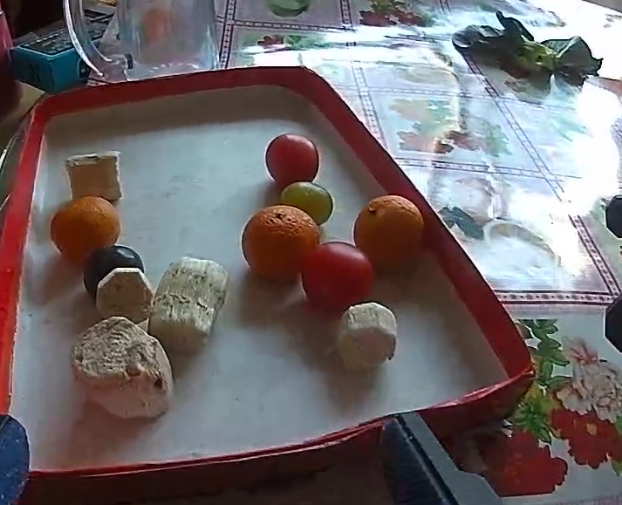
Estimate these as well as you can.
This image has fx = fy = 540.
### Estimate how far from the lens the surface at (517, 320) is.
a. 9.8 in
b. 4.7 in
a. 9.8 in

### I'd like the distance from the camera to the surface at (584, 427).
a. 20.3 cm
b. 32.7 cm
a. 20.3 cm

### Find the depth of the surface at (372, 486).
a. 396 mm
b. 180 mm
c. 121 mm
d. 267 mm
b. 180 mm

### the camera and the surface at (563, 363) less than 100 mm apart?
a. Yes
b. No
b. No

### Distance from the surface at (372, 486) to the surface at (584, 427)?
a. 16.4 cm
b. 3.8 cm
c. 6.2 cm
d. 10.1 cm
d. 10.1 cm

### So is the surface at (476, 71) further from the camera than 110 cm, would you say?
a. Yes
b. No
b. No

